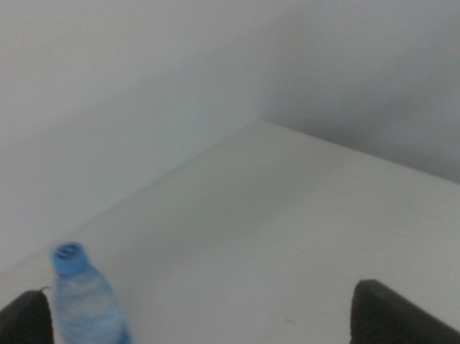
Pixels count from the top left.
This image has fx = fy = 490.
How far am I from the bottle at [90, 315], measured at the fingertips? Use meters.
I estimate 0.361 meters.

